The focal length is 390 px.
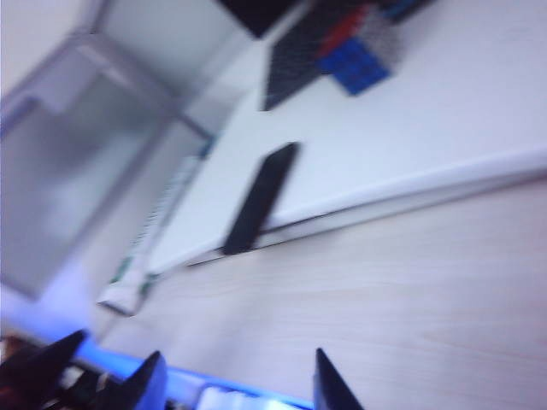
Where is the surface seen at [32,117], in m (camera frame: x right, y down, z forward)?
(-0.523, -0.184, 0.829)

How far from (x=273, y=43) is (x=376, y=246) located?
48.3cm

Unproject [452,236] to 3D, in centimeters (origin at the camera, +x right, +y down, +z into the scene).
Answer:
(12.7, 2.4, 28.5)

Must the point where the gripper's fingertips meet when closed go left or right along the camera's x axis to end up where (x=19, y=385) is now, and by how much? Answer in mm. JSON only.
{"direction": "left", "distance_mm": 256}

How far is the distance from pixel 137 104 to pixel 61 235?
1.210ft

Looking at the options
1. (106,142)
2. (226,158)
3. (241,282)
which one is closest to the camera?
(241,282)

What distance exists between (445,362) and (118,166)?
0.858 m

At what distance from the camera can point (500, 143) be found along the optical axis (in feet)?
0.755

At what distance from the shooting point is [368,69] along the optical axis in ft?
1.294

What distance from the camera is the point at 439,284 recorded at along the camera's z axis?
0.886ft

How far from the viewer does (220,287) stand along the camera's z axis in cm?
53.0

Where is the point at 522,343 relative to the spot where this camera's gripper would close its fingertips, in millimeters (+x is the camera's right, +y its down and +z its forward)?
(140, 38, 113)

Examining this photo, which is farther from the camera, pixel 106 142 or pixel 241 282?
pixel 106 142

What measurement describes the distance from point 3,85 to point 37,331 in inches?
20.54

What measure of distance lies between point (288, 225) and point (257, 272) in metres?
0.087

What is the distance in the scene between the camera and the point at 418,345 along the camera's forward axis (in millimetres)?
254

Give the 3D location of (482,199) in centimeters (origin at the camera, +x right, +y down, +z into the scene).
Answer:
(14.9, -0.3, 28.5)

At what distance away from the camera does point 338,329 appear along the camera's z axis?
1.019 ft

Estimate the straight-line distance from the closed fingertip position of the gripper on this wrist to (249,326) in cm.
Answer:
33.4

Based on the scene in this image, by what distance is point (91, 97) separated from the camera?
0.915 m

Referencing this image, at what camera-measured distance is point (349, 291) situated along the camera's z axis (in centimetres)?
32.9

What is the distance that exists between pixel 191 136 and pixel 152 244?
15.18 inches

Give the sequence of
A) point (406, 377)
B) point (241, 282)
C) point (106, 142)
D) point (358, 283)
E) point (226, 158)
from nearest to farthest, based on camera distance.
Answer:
1. point (406, 377)
2. point (358, 283)
3. point (241, 282)
4. point (226, 158)
5. point (106, 142)

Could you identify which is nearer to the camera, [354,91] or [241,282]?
[354,91]

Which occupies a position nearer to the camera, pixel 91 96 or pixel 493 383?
pixel 493 383

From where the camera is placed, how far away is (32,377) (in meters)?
0.402

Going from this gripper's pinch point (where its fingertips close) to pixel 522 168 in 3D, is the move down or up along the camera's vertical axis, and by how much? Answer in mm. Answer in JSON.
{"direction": "up", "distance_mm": 57}
